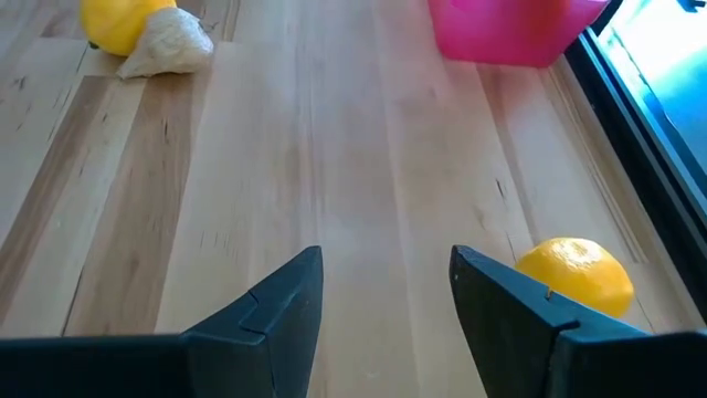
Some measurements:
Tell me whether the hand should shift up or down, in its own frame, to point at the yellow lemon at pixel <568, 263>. down
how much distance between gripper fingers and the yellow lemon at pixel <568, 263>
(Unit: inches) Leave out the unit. 4.5
